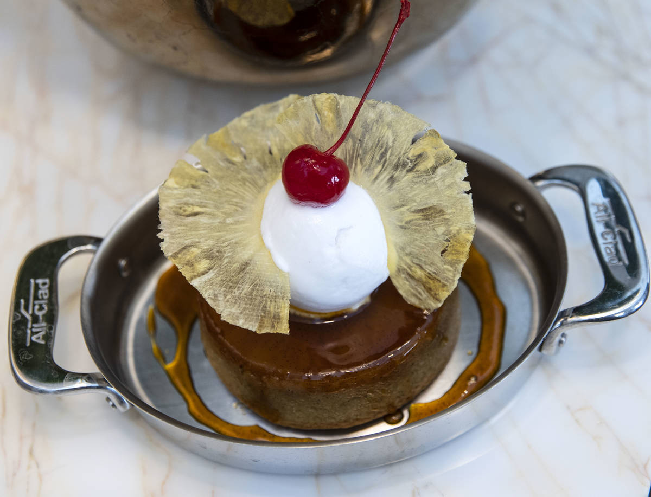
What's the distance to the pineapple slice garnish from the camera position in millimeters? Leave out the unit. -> 373
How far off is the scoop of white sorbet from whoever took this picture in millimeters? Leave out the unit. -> 335
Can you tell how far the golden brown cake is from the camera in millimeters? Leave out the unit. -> 353
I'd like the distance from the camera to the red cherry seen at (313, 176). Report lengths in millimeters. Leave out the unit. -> 327
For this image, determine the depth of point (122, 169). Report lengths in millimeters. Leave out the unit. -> 478
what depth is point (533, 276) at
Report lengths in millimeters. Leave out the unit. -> 418
